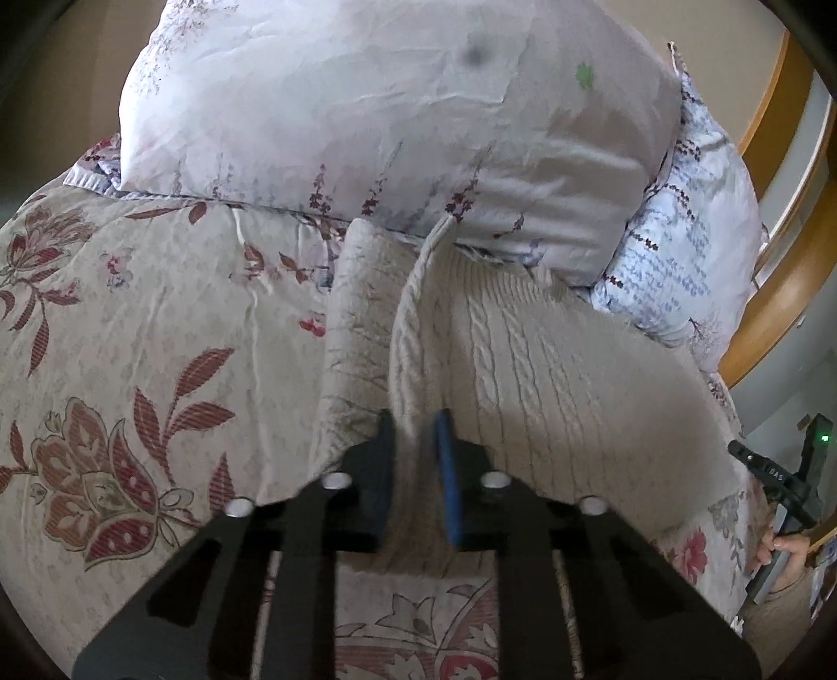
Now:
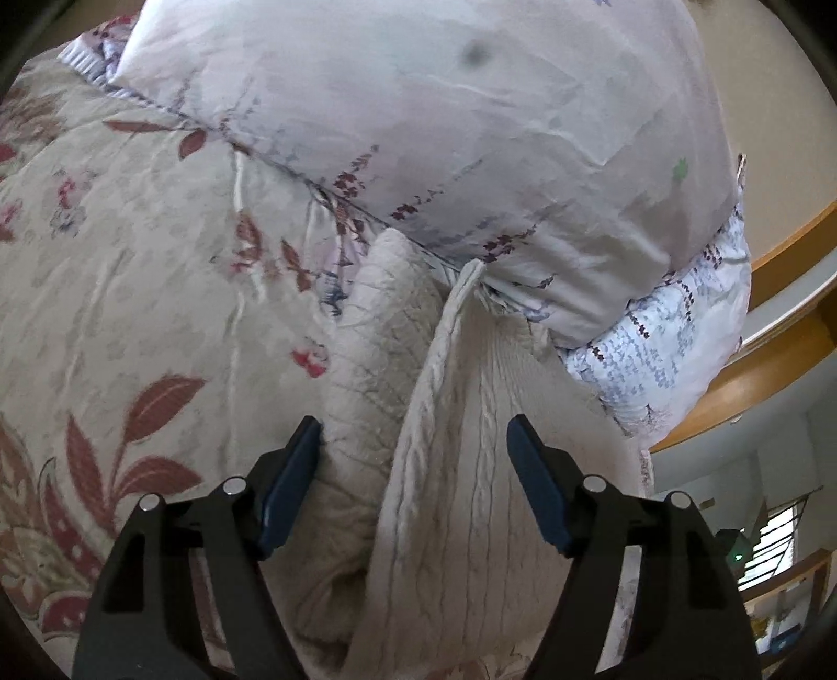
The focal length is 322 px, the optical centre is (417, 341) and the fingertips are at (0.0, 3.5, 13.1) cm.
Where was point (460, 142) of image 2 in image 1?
[378, 137]
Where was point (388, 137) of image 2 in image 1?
[327, 155]
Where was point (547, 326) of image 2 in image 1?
[548, 266]
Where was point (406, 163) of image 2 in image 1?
[350, 169]
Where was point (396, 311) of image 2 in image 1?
[368, 269]
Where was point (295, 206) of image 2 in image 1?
[286, 231]
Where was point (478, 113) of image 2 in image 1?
[380, 111]
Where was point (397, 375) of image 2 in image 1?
[379, 314]
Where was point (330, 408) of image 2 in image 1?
[328, 346]
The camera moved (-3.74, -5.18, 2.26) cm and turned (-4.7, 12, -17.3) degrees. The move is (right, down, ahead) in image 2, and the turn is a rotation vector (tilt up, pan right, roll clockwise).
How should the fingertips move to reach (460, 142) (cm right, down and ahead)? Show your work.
Same point in image 1: (378, 137)
Lens distortion: large, but it mostly cancels out here
Corrected for the turn = (378, 137) rotated by (4.7, -12, 17.3) degrees = (377, 78)
Disparity in x = 377 - 460 = -83 px
Pixels from centre = 377 - 417 = -40 px
Depth = (focal length * move right - pixels from centre * move ahead) / disparity = (322 * (-3.74) - (-40) * 2.26) / (-83) = (-1204.28 - (-90.4)) / (-83) = -1113.88 / (-83) = 13.4 cm
Right of the camera: about 2.1 cm
Down from the camera: about -9.7 cm
Offset = (right, down, depth) - fingertips = (2.1, -9.7, 13.4) - (0.0, 3.5, 13.1) = (2.1, -13.2, 0.3) cm
Is that point where the fingertips would close? no
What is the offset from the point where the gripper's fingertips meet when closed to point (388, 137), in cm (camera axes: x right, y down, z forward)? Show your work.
Same point in image 1: (327, 155)
Lens distortion: large, but it mostly cancels out here
Corrected for the turn = (327, 155) rotated by (4.7, -12, 17.3) degrees = (316, 72)
Disparity in x = 316 - 388 = -72 px
Pixels from centre = 316 - 417 = -101 px
Depth = (focal length * move right - pixels from centre * move ahead) / disparity = (322 * (-3.74) - (-101) * 2.26) / (-72) = (-1204.28 - (-228.26)) / (-72) = -976.02 / (-72) = 13.6 cm
Right of the camera: about -1.4 cm
Down from the camera: about -10.1 cm
Offset = (right, down, depth) - fingertips = (-1.4, -10.1, 13.6) - (0.0, 3.5, 13.1) = (-1.4, -13.6, 0.5) cm
Is that point where the fingertips would close? no
